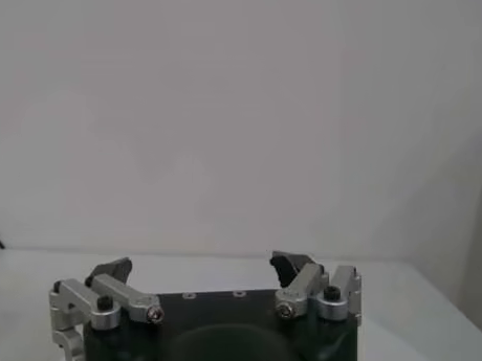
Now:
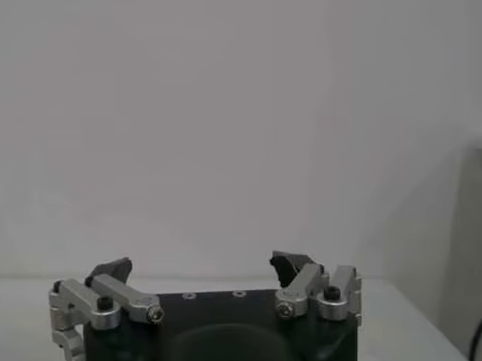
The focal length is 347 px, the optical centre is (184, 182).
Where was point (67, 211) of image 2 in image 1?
[86, 185]
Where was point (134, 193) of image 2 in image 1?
[152, 167]
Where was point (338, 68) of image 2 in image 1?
[364, 41]
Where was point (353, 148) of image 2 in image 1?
[376, 124]
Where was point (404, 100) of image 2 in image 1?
[432, 76]
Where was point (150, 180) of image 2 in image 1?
[168, 155]
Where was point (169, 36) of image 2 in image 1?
[190, 8]
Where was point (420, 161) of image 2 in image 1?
[447, 139]
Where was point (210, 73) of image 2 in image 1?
[230, 47]
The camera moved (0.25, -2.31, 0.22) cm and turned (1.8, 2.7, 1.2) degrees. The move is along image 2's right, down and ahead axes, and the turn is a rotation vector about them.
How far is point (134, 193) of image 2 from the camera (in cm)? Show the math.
In image 1: (152, 167)
Lens distortion: small
With the camera's turn undone = (152, 167) rotated by (-1.8, -2.7, -1.2) degrees = (135, 179)
Parallax in y = 179 - 193 = -14 px
Pixels from centre = 179 - 182 = -3 px
Depth = (focal length · move down - pixels from centre · move ahead) / parallax = (347 · (-2.31) - (-3) · 0.22) / (-14) = (-801.57 - (-0.66)) / (-14) = -800.91 / (-14) = 57.2 cm
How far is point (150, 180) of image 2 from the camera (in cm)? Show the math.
In image 1: (168, 155)
Lens distortion: small
With the camera's turn undone = (168, 155) rotated by (-1.8, -2.7, -1.2) degrees = (151, 166)
Parallax in y = 166 - 180 = -14 px
Pixels from centre = 166 - 182 = -16 px
Depth = (focal length · move down - pixels from centre · move ahead) / parallax = (347 · (-2.31) - (-16) · 0.22) / (-14) = (-801.57 - (-3.52)) / (-14) = -798.05 / (-14) = 57.0 cm
